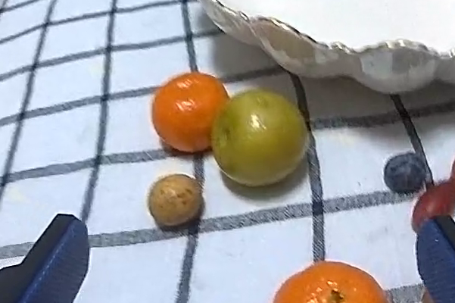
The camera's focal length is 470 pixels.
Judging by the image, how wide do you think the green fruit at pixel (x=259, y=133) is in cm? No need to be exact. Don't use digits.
five centimetres

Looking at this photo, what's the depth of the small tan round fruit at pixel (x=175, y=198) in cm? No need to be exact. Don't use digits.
twenty-one centimetres

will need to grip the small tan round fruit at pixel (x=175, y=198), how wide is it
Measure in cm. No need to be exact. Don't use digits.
three centimetres

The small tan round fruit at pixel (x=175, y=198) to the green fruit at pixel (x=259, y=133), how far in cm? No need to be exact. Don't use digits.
five centimetres

